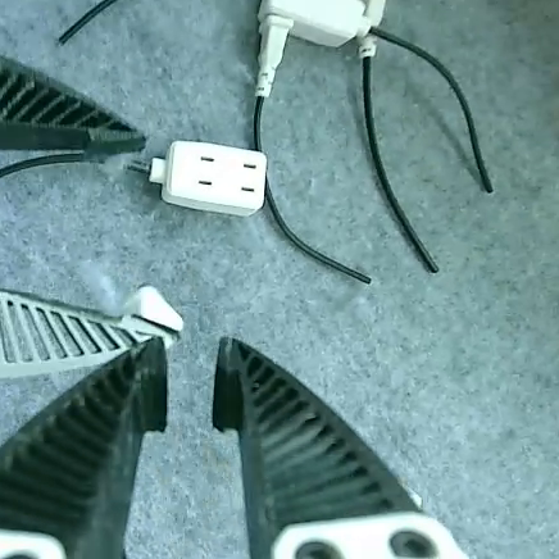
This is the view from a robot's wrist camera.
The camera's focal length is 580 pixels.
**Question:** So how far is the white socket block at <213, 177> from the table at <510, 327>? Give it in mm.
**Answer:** Roughly 207 millimeters in a straight line.

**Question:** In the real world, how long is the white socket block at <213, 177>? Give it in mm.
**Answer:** 57 millimeters or so.

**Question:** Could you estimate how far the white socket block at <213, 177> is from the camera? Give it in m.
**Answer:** Roughly 0.282 meters.

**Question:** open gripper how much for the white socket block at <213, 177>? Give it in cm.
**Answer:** Best guess: 3.4 centimeters.

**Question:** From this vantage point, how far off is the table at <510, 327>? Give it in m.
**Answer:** Somewhere near 0.348 meters.

